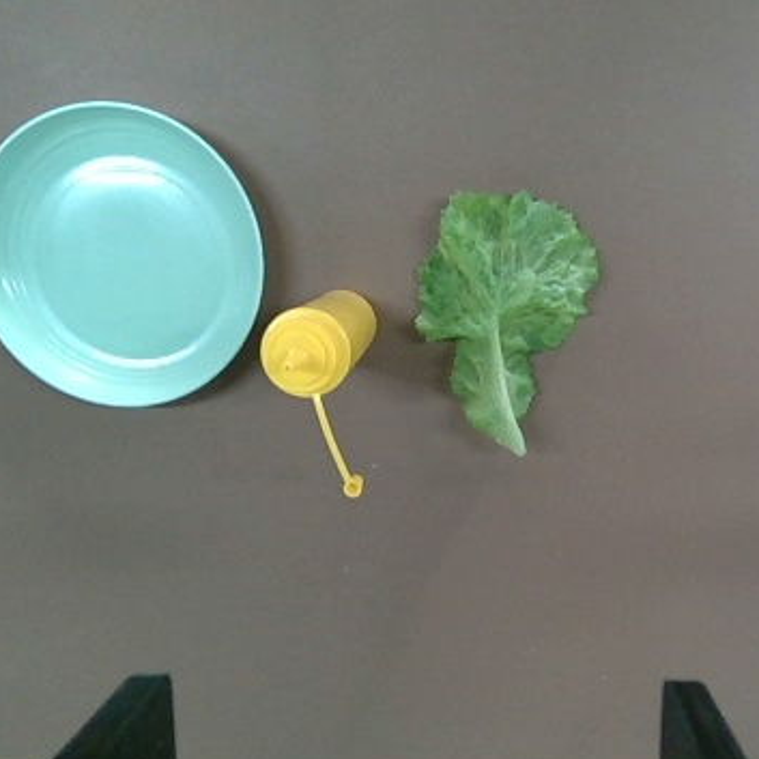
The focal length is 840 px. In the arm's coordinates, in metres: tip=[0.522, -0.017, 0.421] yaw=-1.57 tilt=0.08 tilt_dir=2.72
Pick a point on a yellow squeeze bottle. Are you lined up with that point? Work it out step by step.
Yellow squeeze bottle: at (314, 340)
Spot straight below the gripper: (478, 373)
Gap right in the picture ~ -0.080 m
Gap up in the picture ~ 0.038 m
Picture right, in the arm's axes = (cos(yaw), sin(yaw)) = (cos(-1.57), sin(-1.57)) = (0.001, -1.000)
Picture up, in the arm's axes = (-sin(yaw), cos(yaw)) = (1.000, 0.001)
Move = gap right * picture right + gap up * picture up = -0.080 * (0.001, -1.000) + 0.038 * (1.000, 0.001) = (0.038, 0.080) m
New position = tip + move = (0.522, -0.017) + (0.038, 0.080) = (0.560, 0.063) m
Distance to move = sqrt(0.038**2 + 0.080**2) = 0.089 m
Lined up (within 0.02 m)? 0.089 >= 0.02, so no
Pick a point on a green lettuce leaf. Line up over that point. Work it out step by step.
Green lettuce leaf: at (506, 280)
Spot straight below the gripper: (478, 373)
Gap right in the picture ~ 0.019 m
Gap up in the picture ~ 0.061 m
Picture right, in the arm's axes = (cos(yaw), sin(yaw)) = (cos(-1.57), sin(-1.57)) = (0.001, -1.000)
Picture up, in the arm's axes = (-sin(yaw), cos(yaw)) = (1.000, 0.001)
Move = gap right * picture right + gap up * picture up = 0.019 * (0.001, -1.000) + 0.061 * (1.000, 0.001) = (0.061, -0.019) m
New position = tip + move = (0.522, -0.017) + (0.061, -0.019) = (0.583, -0.036) m
Distance to move = sqrt(0.061**2 + (-0.019)**2) = 0.064 m
Lined up already (within 0.02 m)? 0.064 >= 0.02, so no
